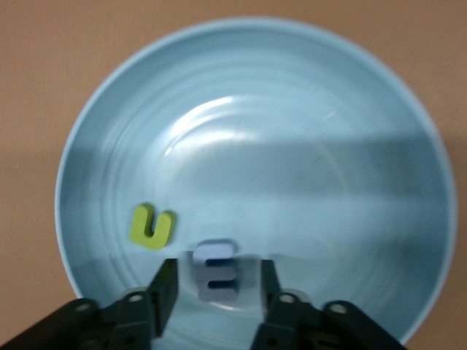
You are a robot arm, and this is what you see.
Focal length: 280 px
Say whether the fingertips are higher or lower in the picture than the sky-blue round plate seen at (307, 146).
The fingertips are lower in the picture.
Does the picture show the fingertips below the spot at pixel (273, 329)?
No.
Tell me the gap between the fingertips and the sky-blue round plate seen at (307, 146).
About 9.4 cm from the sky-blue round plate seen at (307, 146).
